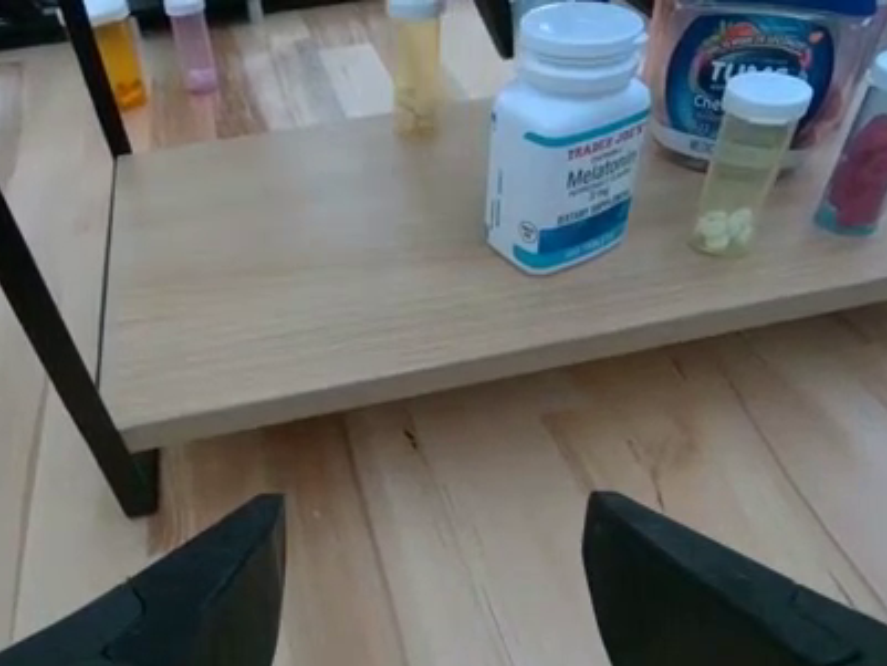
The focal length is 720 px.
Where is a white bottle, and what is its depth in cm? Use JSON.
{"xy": [571, 109], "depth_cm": 23.1}
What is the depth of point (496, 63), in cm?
53.0
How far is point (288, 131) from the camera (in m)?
0.374
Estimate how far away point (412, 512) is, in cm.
25.8
